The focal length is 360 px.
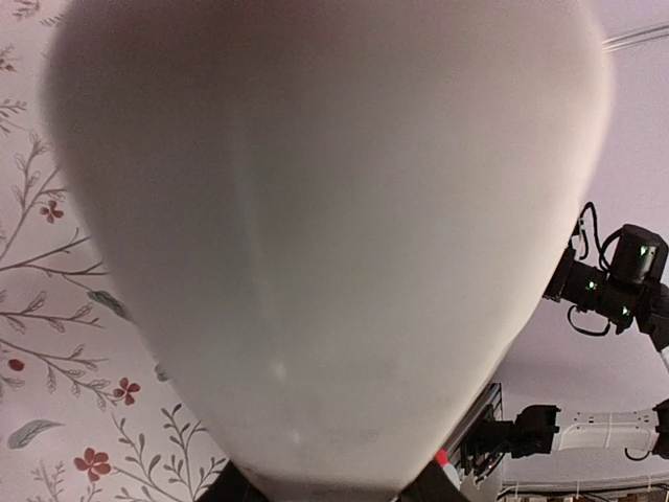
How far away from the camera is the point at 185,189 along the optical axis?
110 mm

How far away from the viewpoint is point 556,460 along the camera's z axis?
622 millimetres

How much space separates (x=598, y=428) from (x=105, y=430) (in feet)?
2.12

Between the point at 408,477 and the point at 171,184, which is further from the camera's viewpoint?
the point at 171,184

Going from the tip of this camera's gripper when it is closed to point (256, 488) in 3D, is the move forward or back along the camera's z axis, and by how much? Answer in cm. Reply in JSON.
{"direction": "back", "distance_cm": 3.5}

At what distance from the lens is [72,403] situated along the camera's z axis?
0.14m

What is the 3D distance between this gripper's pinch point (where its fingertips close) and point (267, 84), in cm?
11.2

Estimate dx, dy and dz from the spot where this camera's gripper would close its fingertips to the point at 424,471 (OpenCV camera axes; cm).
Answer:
(1.9, -0.6, -3.0)

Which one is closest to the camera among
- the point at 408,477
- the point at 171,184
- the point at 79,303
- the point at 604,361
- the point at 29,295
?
the point at 408,477

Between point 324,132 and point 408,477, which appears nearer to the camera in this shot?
point 408,477

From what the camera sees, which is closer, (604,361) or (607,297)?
(607,297)

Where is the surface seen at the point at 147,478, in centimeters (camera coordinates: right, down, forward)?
(-10.3, 13.1, 15.3)

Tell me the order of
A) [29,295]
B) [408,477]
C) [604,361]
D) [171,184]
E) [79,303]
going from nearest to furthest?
1. [408,477]
2. [171,184]
3. [29,295]
4. [79,303]
5. [604,361]

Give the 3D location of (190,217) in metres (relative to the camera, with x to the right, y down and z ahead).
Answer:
(-0.046, -0.009, 0.110)

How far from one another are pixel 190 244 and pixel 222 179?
0.02 meters

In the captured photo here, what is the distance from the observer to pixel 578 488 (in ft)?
1.88

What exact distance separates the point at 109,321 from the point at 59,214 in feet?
0.21

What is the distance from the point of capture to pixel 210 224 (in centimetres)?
11.1

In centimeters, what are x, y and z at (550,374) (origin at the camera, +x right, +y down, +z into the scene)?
(50.9, 29.9, 68.5)

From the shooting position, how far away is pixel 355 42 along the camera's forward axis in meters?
0.12

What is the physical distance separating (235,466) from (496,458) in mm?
673

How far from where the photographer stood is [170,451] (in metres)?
0.17

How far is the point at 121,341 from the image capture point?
166mm

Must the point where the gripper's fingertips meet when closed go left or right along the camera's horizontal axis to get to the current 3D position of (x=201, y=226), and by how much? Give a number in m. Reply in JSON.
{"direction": "left", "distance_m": 0.043}

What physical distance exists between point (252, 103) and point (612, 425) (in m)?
0.66

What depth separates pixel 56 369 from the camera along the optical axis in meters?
0.13
